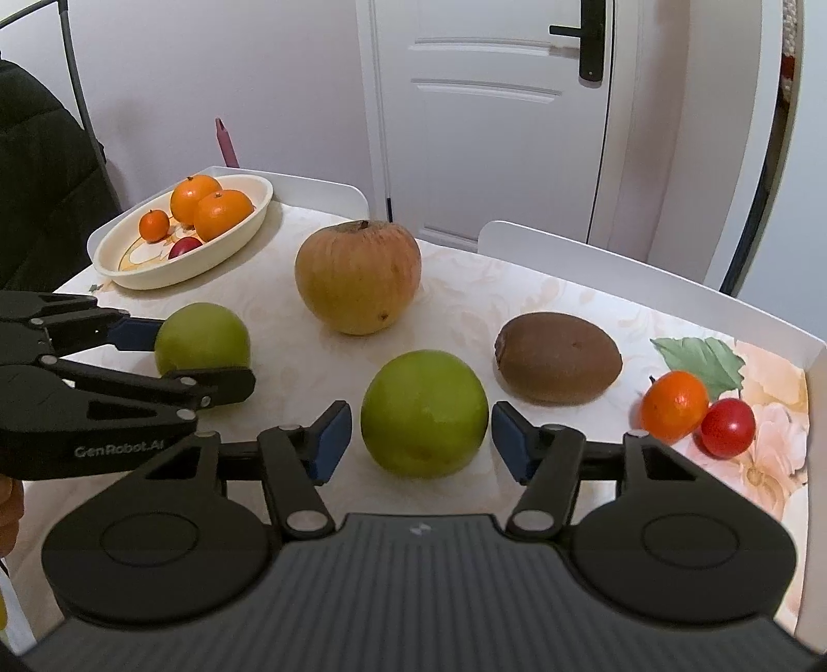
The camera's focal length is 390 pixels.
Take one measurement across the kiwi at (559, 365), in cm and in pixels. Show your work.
Real size ≈ 4.7 cm
Edge pixels: (559, 312), (559, 406)
Size in pixels = 406 - 312 = 94 px
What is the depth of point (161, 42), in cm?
56.5
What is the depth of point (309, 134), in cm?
109.9
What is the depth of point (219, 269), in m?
0.303
